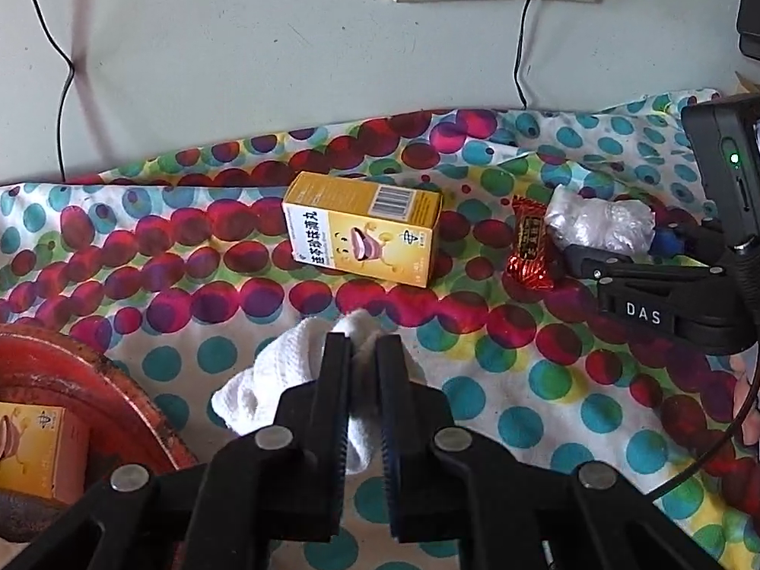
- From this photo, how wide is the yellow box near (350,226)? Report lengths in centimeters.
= 6
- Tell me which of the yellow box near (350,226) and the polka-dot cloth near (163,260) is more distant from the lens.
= polka-dot cloth
